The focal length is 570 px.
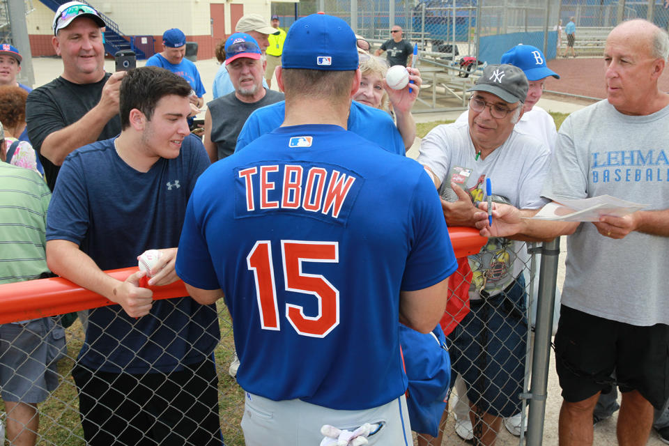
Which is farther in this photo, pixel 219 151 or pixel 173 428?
pixel 219 151

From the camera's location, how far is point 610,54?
259 centimetres

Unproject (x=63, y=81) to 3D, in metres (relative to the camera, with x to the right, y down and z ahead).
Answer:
(-1.56, -0.81, 3.28)

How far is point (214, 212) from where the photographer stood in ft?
5.24

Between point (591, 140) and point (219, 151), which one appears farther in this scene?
point (219, 151)

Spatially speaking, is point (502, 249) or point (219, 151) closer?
point (502, 249)

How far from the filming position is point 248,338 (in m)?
1.73

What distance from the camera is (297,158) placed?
1547 millimetres

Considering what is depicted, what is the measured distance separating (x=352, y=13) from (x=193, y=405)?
40.8 feet

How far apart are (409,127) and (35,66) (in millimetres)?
27864

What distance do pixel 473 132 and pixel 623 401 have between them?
1.56 m

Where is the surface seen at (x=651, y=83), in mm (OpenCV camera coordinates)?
(1407, -617, 2525)

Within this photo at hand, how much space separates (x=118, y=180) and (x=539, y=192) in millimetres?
1915

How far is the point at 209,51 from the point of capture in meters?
31.8

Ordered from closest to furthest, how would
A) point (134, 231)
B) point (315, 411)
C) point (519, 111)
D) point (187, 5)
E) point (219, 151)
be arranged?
point (315, 411), point (134, 231), point (519, 111), point (219, 151), point (187, 5)

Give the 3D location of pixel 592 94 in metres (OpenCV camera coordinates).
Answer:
(6.62, -3.29, 14.57)

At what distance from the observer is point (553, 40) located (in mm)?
19484

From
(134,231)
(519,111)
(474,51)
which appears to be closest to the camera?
(134,231)

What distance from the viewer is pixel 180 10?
2908cm

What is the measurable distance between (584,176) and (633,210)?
48 cm

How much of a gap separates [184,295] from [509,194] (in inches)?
63.6

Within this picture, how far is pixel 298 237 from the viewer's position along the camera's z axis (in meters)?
1.53

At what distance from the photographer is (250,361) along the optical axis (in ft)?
5.83
